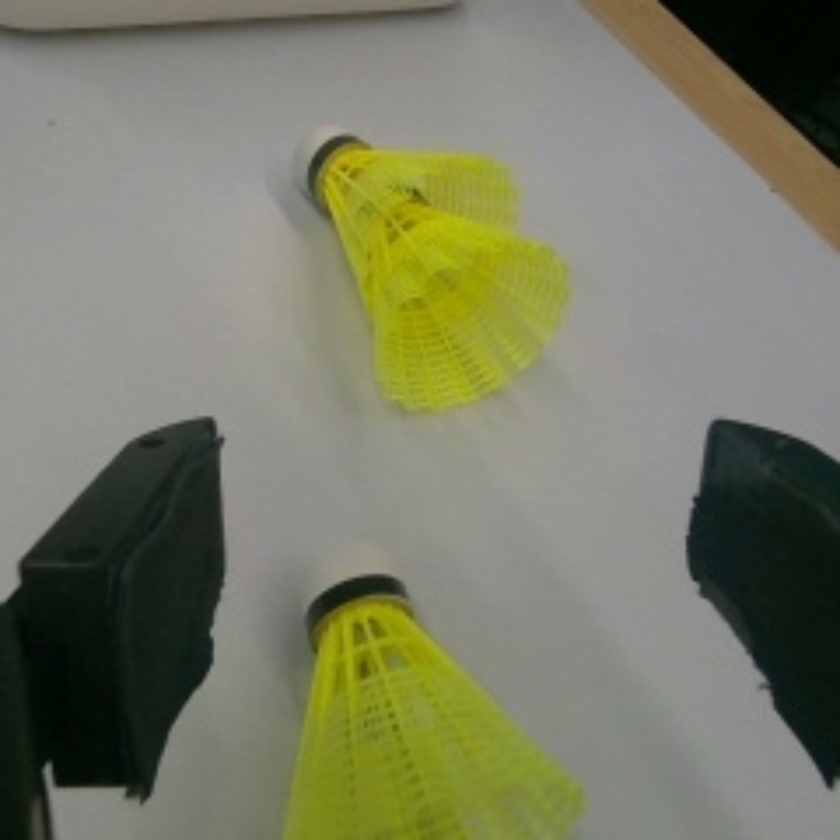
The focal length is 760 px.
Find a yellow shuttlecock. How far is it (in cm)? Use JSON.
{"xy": [463, 285], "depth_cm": 23.8}
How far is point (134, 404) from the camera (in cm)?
22.3
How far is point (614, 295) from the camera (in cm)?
29.9
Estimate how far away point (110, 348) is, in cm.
23.1
